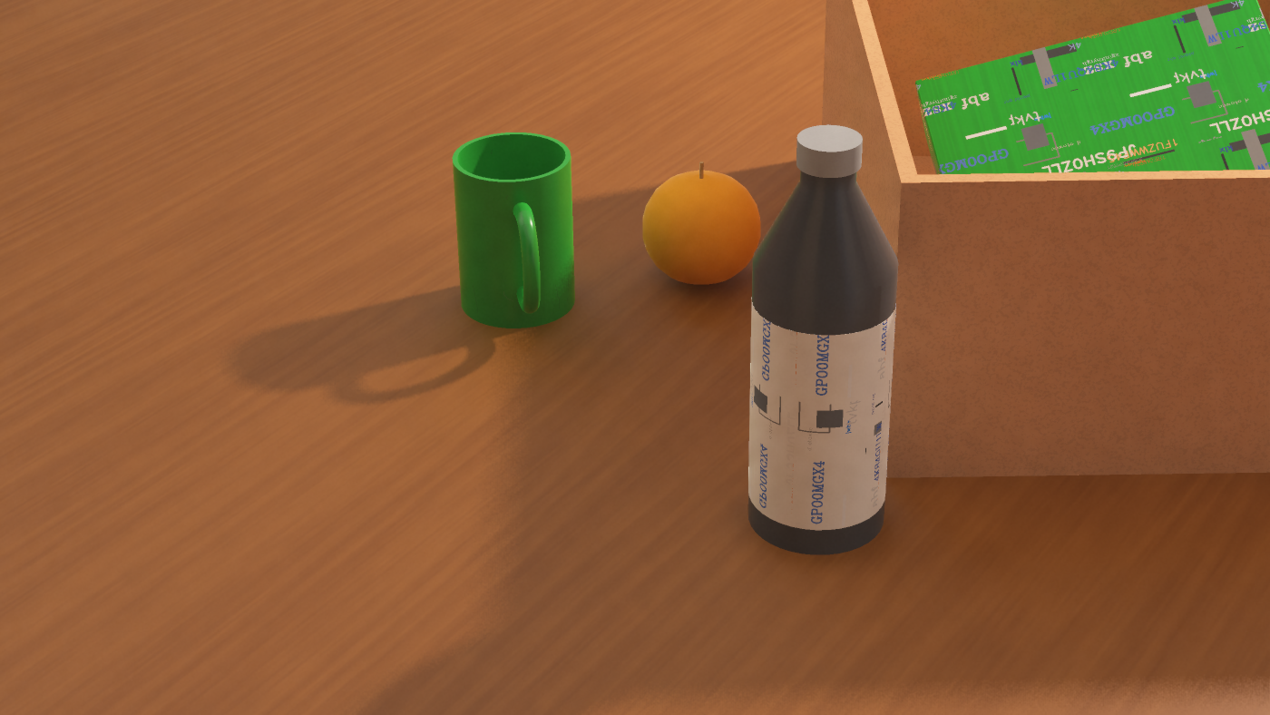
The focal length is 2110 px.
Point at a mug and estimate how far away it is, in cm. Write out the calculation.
Pixel: (514, 229)
Opposite edges: (511, 132), (516, 327)
Span in the image = √((516 − 511)² + (327 − 132)²) = 195 px
Physical span ≈ 11.7 cm
Distance from the camera = focal length × physical span ÷ span in the image = 2110 × 11.7 ÷ 195 = 126.6 cm
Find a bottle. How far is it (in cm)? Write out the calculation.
Pixel: (822, 357)
Opposite edges: (818, 554), (828, 125)
Span in the image = √((828 − 818)² + (554 − 125)²) = 429 px
Physical span ≈ 21.5 cm
Distance from the camera = focal length × physical span ÷ span in the image = 2110 × 21.5 ÷ 429 = 105.7 cm
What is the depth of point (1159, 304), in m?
1.052
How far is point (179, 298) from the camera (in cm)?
128.2
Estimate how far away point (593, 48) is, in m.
1.623
